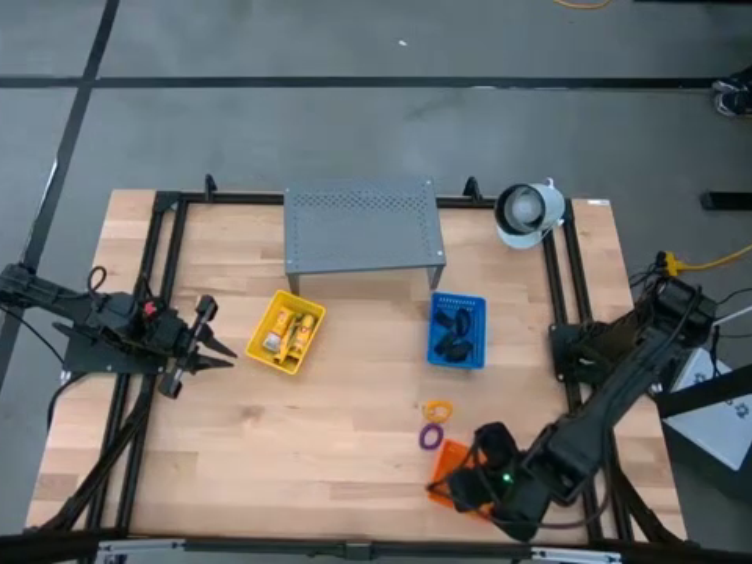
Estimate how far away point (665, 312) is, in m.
0.676
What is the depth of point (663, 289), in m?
0.670
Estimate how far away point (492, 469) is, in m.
0.790
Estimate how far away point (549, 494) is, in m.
0.675
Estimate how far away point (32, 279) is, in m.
0.901
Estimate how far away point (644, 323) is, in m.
0.657
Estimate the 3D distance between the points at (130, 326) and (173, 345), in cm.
7.4
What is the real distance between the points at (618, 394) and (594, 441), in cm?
6.8
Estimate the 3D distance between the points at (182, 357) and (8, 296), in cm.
37.6
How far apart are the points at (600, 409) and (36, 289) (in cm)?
93.7
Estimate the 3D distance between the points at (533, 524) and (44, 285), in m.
0.884
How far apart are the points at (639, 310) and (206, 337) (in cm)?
66.8
